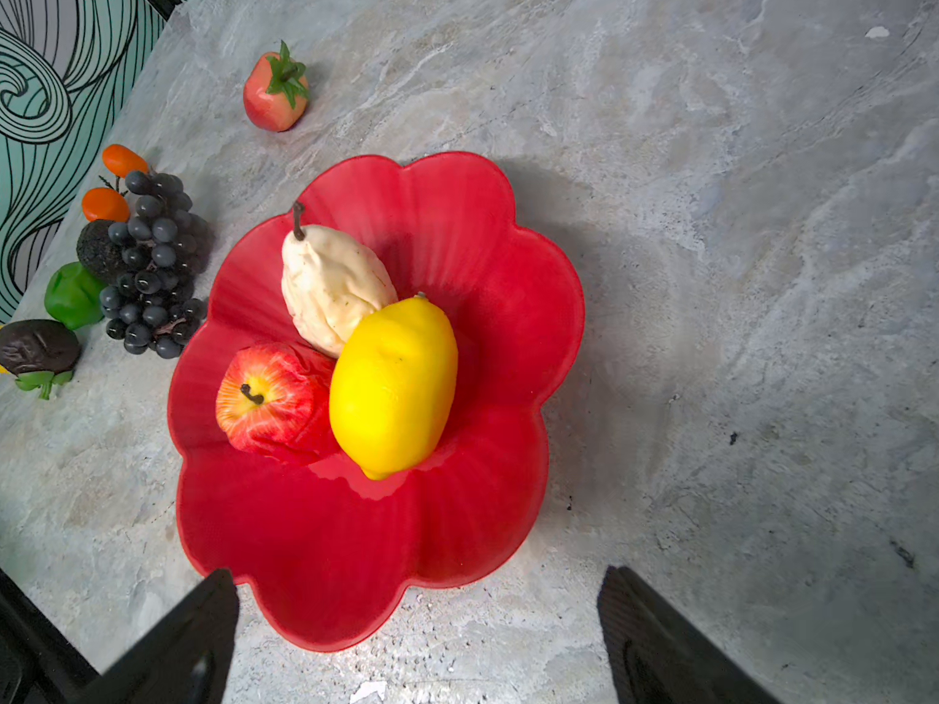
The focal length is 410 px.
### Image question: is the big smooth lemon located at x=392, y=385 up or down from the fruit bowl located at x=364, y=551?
up

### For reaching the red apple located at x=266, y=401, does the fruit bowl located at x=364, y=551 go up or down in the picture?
up

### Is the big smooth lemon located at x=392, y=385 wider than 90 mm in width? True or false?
False.

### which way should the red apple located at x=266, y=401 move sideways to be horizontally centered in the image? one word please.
right

